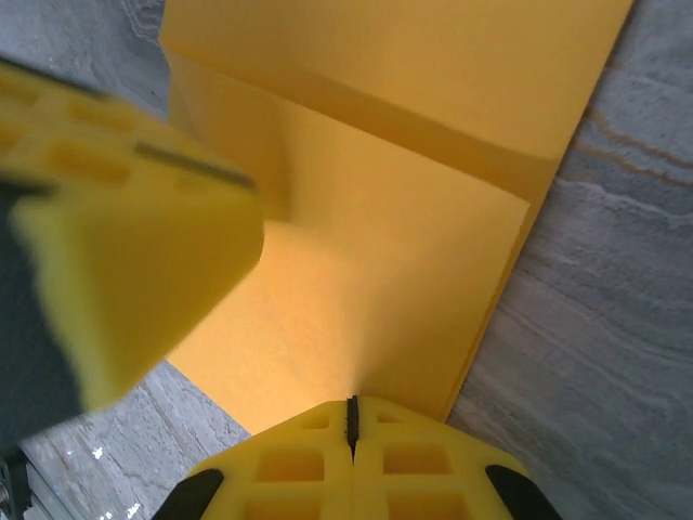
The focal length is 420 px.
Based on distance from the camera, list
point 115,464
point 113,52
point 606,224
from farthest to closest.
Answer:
point 115,464 → point 113,52 → point 606,224

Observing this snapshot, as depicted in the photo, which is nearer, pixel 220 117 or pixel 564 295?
pixel 564 295

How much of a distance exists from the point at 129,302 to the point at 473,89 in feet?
0.196

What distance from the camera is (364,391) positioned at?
0.092 m

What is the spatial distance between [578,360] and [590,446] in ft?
0.050

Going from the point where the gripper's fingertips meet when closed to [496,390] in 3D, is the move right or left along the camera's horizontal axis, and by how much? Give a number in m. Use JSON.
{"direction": "right", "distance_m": 0.026}

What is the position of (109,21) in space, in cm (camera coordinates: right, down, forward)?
(-6.6, -6.6, 11.6)

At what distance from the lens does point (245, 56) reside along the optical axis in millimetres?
89

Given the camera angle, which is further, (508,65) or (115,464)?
(115,464)

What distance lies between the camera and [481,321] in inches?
2.88

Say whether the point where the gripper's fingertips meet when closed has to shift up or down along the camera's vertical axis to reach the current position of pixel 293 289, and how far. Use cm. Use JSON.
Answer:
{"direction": "up", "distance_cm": 2.9}

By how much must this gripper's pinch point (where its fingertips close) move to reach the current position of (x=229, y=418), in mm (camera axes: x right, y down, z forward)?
(-37, 12, 34)

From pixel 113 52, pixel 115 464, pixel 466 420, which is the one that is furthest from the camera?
pixel 115 464

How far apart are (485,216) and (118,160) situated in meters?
0.057

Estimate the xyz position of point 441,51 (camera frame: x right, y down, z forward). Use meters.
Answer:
(0.015, -0.033, 0.067)

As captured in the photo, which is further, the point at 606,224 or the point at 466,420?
the point at 466,420

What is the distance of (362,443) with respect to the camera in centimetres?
7.0

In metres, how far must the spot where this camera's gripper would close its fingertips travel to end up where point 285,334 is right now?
0.025

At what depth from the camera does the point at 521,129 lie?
0.063m

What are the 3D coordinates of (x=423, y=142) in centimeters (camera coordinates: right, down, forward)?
(1.3, -2.0, 7.2)

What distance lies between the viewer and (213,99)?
0.318 feet

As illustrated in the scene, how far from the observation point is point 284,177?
90mm

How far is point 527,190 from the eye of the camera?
0.211 feet

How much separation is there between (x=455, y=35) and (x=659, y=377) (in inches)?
2.34

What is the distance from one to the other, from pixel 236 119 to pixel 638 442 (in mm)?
96

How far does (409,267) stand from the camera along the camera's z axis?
0.255 ft
